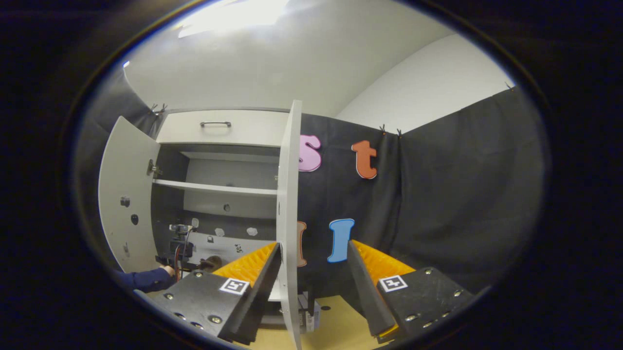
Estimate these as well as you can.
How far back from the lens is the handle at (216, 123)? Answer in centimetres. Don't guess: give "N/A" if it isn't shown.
41.2cm
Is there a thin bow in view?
no
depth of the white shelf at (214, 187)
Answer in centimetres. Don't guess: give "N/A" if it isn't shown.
39.5cm
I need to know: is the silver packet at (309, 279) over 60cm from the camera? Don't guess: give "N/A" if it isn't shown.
N/A
